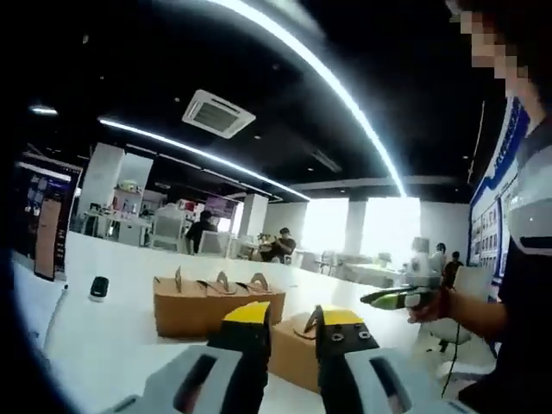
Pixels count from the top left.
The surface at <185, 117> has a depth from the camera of 2.096 metres.
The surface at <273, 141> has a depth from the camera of 3.140 metres.
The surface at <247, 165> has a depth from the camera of 4.329 metres.
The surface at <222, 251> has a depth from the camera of 2.415 metres.
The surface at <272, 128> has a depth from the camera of 2.727 metres.
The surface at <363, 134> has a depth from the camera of 2.527 metres.
